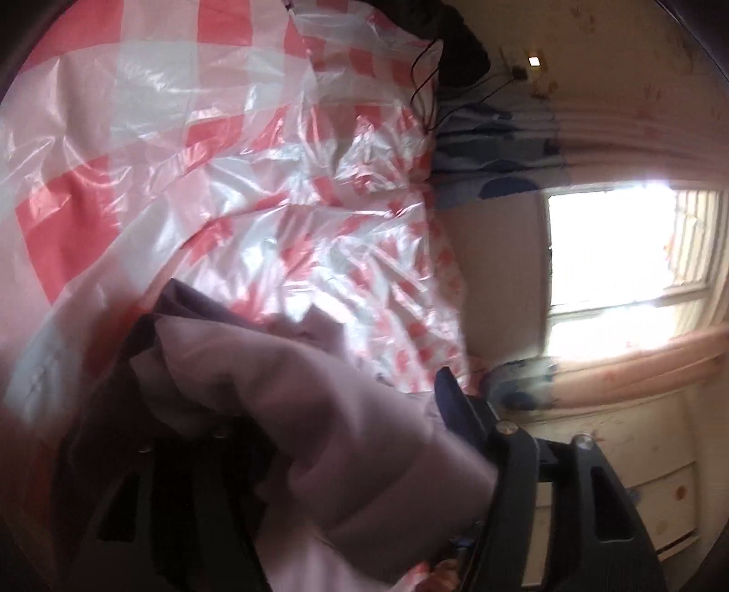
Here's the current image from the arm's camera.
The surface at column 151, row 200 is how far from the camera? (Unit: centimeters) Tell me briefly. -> I'd estimate 12.5 centimeters.
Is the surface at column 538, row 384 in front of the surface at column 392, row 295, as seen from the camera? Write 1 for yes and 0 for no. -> 0
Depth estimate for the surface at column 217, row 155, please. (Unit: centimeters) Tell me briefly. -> 17.3 centimeters, roughly.
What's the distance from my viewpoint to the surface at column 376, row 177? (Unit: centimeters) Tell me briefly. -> 49.9 centimeters from the camera.
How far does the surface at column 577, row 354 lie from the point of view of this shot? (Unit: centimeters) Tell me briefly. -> The depth is 115.5 centimeters.
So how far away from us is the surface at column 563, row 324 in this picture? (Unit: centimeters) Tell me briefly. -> Its depth is about 121.1 centimeters.
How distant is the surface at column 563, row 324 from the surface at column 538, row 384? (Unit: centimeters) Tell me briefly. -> Straight line: 34.6 centimeters.
